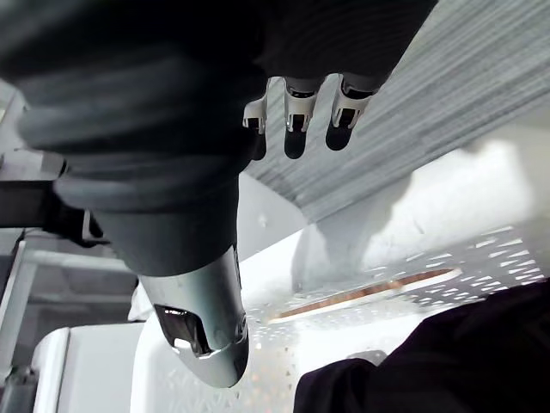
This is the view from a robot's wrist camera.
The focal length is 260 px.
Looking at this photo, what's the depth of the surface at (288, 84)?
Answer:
Estimated at 12.7 cm.
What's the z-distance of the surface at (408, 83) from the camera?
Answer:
It's about 68.6 cm away.
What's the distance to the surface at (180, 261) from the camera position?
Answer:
The depth is 6.1 cm.
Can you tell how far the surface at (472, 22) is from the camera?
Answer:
The depth is 59.4 cm.
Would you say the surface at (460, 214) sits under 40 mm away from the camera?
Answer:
no
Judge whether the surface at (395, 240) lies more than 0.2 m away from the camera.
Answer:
no
